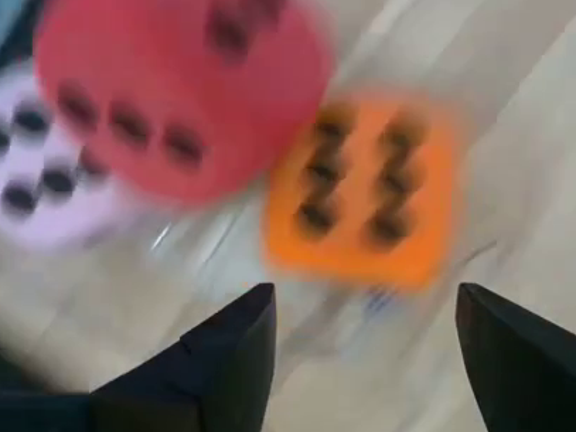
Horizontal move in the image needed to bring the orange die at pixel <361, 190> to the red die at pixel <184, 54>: left.
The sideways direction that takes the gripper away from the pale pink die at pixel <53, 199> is right.
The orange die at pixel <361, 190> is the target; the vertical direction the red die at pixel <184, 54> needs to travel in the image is down.
